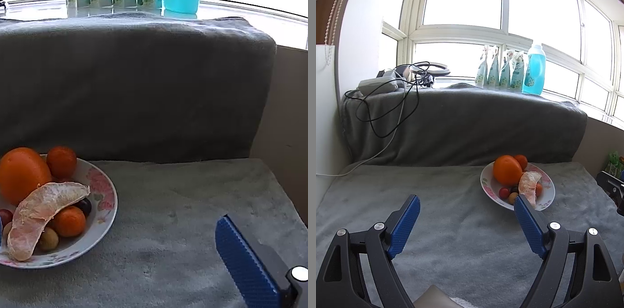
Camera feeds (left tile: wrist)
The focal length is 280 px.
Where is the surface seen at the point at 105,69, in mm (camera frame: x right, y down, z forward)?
(-62, -112, 352)

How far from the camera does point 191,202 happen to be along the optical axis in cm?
35.1

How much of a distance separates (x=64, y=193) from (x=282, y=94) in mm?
371

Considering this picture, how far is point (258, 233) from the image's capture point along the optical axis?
1.032 ft

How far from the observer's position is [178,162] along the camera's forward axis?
0.447 metres

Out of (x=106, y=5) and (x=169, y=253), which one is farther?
(x=106, y=5)

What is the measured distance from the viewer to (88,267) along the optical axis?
26.0 centimetres

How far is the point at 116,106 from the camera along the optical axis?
38.3 cm

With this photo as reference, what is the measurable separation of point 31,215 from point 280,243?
0.283 meters

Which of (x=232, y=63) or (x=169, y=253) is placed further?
(x=232, y=63)

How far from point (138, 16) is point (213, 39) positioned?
0.385 ft

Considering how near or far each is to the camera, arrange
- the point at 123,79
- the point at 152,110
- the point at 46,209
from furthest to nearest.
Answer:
the point at 152,110
the point at 123,79
the point at 46,209

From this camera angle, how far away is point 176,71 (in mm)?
366

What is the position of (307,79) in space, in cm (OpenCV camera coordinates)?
(26.9, -12.1, 41.3)

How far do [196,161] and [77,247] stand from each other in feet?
0.833

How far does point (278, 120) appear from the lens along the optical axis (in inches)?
17.83

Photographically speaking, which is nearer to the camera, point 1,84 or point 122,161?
point 1,84

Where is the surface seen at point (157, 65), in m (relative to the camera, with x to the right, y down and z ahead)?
(0.007, -0.117, 0.359)

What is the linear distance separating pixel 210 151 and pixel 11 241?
323 mm

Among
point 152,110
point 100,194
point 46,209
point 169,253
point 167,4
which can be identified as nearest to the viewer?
point 46,209

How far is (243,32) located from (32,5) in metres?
0.822

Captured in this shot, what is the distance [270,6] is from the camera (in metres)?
1.090

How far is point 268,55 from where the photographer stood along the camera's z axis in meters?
0.365
